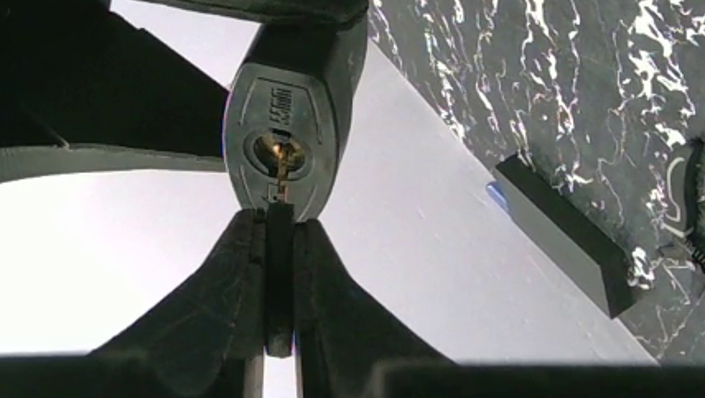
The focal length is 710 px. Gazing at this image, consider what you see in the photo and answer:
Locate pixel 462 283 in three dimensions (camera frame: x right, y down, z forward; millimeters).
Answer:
(124, 96, 846)

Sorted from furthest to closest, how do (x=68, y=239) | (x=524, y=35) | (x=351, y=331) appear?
(x=68, y=239), (x=524, y=35), (x=351, y=331)

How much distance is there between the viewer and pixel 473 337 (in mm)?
817

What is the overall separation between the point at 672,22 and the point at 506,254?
0.494 m

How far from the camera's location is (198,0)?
153mm

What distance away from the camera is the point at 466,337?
2.686 ft

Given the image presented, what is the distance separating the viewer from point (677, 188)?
48.3cm

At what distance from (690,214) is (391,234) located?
17.23 inches

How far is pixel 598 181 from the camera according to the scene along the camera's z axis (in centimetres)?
60.5

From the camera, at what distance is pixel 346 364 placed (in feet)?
0.243

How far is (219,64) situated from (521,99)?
37.9cm

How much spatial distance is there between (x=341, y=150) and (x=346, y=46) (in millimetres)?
25

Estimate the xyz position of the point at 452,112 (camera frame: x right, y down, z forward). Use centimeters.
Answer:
(12.0, -10.6, 87.9)

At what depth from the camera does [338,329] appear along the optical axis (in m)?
0.086

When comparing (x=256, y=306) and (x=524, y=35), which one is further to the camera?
(x=524, y=35)

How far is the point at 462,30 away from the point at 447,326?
0.340 m

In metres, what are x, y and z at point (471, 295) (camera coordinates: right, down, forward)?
(0.134, 0.108, 0.839)

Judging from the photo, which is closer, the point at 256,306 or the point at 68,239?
the point at 256,306

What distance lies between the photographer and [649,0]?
388 mm

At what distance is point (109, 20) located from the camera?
21.8 cm

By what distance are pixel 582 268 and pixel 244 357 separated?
2.205ft

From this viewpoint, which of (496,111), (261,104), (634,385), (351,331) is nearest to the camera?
(634,385)

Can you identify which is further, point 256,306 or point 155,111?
point 155,111
